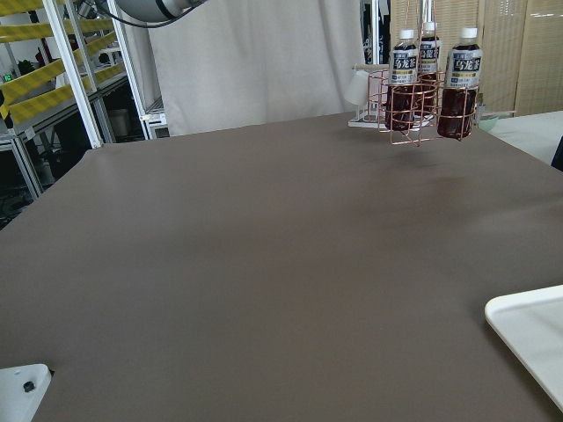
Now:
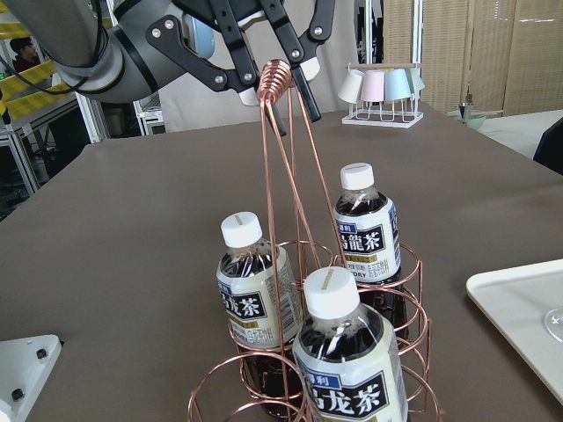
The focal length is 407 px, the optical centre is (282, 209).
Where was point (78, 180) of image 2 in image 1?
[77, 189]
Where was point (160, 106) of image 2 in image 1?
[163, 109]
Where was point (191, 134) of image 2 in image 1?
[193, 139]
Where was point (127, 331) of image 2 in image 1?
[120, 360]
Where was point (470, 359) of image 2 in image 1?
[491, 397]
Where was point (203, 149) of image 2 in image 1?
[206, 155]
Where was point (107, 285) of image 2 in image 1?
[102, 306]
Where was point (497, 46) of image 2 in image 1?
[508, 43]
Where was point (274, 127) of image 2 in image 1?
moved
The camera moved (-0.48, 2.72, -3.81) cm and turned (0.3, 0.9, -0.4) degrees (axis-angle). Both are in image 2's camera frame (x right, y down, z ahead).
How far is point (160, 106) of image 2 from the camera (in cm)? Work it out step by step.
In image 1: (163, 109)
Lens distortion: small
Corrected for the turn = (163, 109) rotated by (-0.3, -0.9, 0.4) degrees = (157, 110)
Parallax in y = 110 - 106 = 4 px, too small to triangulate
Depth ~ 214.3 cm
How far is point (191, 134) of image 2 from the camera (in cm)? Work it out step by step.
In image 1: (193, 139)
Lens distortion: small
Corrected for the turn = (193, 139) rotated by (-0.3, -0.9, 0.4) degrees = (187, 140)
Parallax in y = 140 - 134 = 6 px, too small to triangulate
Depth ~ 143.0 cm
